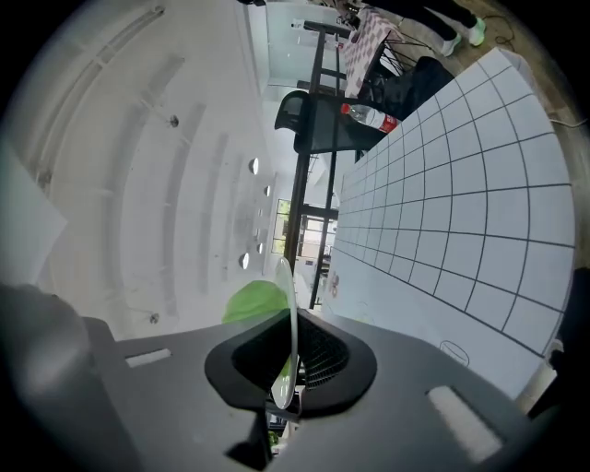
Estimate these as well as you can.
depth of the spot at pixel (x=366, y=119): 0.345m
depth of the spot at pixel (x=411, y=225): 0.268m
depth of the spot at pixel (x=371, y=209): 0.444m
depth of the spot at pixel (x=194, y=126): 2.290m
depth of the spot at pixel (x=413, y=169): 0.257m
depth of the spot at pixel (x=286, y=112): 0.618m
